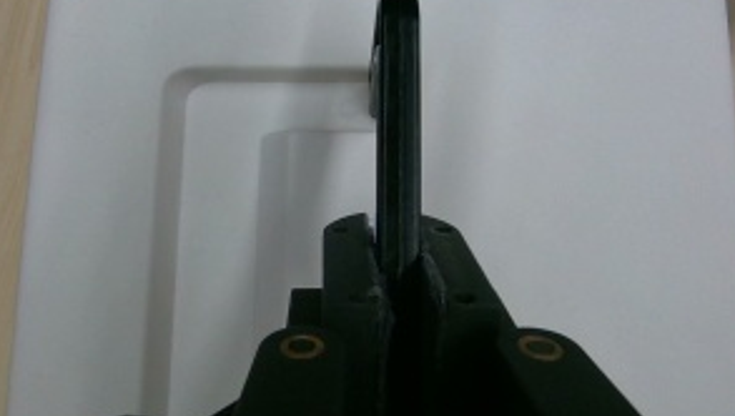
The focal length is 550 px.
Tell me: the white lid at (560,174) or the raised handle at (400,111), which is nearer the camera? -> The raised handle
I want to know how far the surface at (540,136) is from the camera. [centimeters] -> ~13.4 centimeters
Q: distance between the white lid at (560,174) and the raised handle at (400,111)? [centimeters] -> ~5.6 centimeters
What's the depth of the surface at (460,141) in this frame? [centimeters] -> ~13.7 centimeters
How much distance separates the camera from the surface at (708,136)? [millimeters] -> ~131 millimeters
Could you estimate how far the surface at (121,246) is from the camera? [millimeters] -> ~126 millimeters
